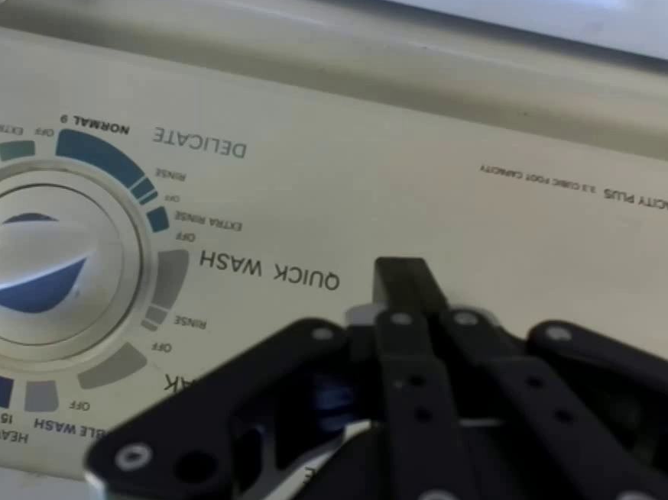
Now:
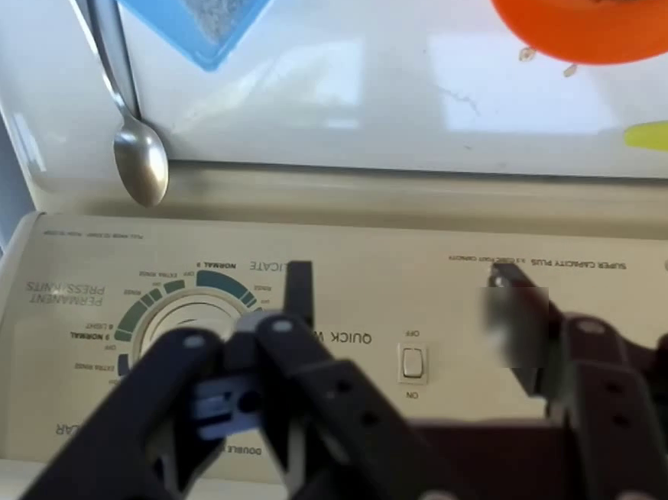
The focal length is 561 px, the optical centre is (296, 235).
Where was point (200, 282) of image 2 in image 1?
[63, 149]
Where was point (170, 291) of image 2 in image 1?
[8, 157]
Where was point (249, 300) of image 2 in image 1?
[145, 192]
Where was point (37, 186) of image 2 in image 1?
out of view
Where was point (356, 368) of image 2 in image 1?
on the gripper
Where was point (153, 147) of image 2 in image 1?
out of view
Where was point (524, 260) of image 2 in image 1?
[594, 189]
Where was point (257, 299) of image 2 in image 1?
[160, 193]
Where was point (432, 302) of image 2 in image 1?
[444, 237]
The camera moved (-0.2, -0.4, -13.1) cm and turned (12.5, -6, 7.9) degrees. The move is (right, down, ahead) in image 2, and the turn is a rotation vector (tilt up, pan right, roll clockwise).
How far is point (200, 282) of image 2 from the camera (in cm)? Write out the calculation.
In image 1: (63, 149)
Lens distortion: small
Without the rotation = (63, 149) rotated by (-12.5, 6, -7.9) degrees = (129, 300)
Parallax in x = 129 - 200 = -71 px
Pixels from centre = 129 - 296 = -167 px
Depth = (focal length · move right - pixels from centre · move ahead) / parallax = (561 · (-0.2) - (-167) · (-13.1)) / (-71) = (-112.2 - 2187.7) / (-71) = -2299.9 / (-71) = 32.4 cm
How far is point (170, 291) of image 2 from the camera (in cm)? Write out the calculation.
In image 1: (8, 157)
Lens distortion: small
Without the rotation = (8, 157) rotated by (-12.5, 6, -7.9) degrees = (79, 315)
Parallax in x = 79 - 170 = -91 px
Pixels from centre = 79 - 296 = -217 px
Depth = (focal length · move right - pixels from centre · move ahead) / parallax = (561 · (-0.2) - (-217) · (-13.1)) / (-91) = (-112.2 - 2842.7) / (-91) = -2954.9 / (-91) = 32.5 cm
